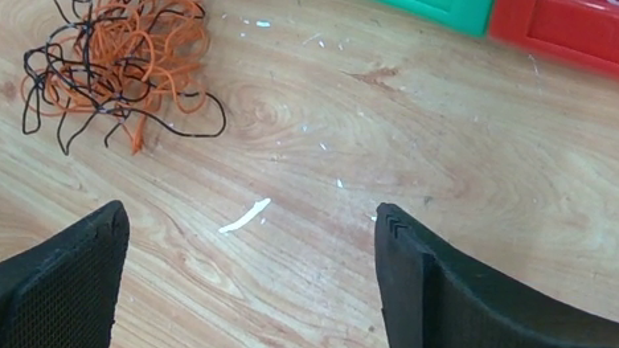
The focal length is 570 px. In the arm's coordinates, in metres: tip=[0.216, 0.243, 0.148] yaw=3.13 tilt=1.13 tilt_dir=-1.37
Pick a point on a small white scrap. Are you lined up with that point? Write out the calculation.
Small white scrap: at (262, 204)
Going straight down, the gripper lands at: (384, 242)
Offset right in the image ≈ -0.064 m
Offset up in the image ≈ 0.021 m
Image right, in the arm's axes = (cos(yaw), sin(yaw)) = (cos(3.13), sin(3.13)) = (-1.000, 0.012)
Image up, in the arm's axes = (-sin(yaw), cos(yaw)) = (-0.012, -1.000)
Move = offset right · image right + offset up · image up = -0.064 · (-1.000, 0.012) + 0.021 · (-0.012, -1.000) = (0.064, -0.022) m
New position = tip + move = (0.216, 0.243) + (0.064, -0.022) = (0.280, 0.221) m
Length of the move = √(0.064² + (-0.022)²) = 0.068 m
Lined up (within 0.02 m)? 0.068 ≥ 0.02, so no
